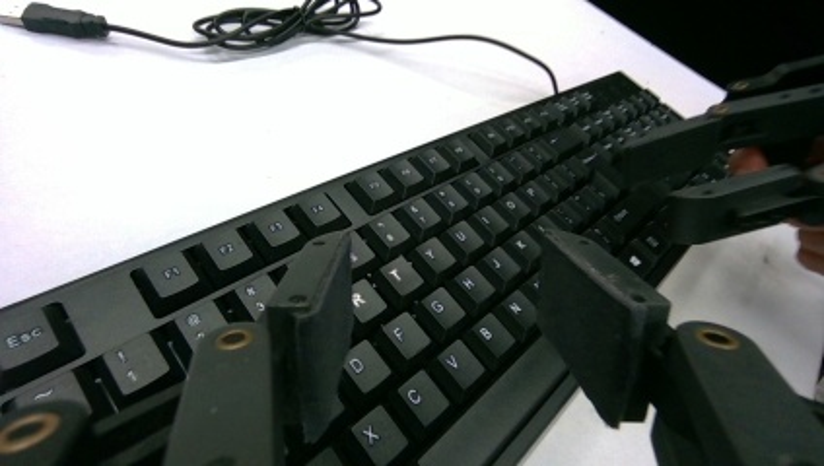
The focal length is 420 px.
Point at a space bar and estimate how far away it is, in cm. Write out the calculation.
Position in the image: (496, 416)
Opposite edges: (479, 398), (514, 432)
Size in the image = sqrt((514 - 479)**2 + (432 - 398)**2) = 49 px
Physical size ~ 1.6 cm
Distance from the camera = focal length * physical size / size in the image = 420 * 1.6 / 49 = 13.7 cm
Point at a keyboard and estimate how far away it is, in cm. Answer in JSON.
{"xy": [459, 383], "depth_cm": 14.2}
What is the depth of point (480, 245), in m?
0.182
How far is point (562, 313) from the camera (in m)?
0.093
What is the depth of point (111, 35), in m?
0.230
